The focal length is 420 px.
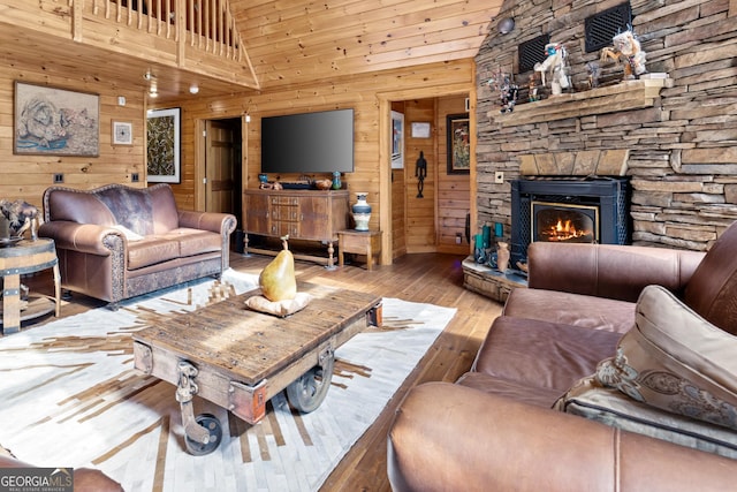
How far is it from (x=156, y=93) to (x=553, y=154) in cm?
563

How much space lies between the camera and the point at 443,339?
9.25ft

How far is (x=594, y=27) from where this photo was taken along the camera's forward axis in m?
3.20

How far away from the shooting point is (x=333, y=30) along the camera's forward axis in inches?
195

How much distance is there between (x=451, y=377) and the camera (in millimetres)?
2266

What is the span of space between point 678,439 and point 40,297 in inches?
167

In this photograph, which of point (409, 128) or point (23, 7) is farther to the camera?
point (409, 128)

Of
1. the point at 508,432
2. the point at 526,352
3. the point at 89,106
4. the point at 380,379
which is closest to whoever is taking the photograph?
the point at 508,432

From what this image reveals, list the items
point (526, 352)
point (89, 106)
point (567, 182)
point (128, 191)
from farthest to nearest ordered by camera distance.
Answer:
1. point (89, 106)
2. point (128, 191)
3. point (567, 182)
4. point (526, 352)

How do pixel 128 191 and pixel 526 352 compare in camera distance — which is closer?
pixel 526 352

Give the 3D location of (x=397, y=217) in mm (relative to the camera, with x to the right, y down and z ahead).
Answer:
(409, -401, 5914)

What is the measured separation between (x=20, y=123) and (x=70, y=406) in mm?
4248

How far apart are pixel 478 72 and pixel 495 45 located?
0.32m

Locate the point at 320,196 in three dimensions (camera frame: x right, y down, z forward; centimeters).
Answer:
(-58, -60, 517)

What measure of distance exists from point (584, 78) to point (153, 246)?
3.78 meters

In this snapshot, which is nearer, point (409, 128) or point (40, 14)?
point (40, 14)

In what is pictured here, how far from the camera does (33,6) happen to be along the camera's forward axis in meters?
3.64

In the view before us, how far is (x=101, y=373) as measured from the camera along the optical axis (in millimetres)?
2236

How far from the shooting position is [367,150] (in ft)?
17.8

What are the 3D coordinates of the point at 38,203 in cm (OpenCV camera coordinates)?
(-381, -49, 490)

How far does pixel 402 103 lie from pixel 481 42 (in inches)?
69.0

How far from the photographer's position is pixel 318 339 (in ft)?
5.71

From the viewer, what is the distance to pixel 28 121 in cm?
475
